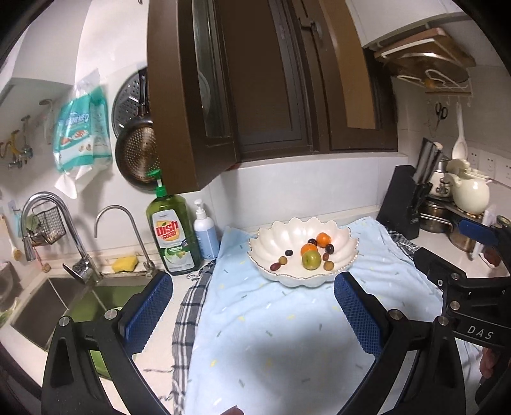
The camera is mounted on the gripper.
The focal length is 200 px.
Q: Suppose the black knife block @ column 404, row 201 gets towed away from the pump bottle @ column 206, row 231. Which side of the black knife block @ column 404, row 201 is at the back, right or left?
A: left
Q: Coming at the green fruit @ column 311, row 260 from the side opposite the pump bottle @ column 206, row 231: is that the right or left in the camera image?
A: right
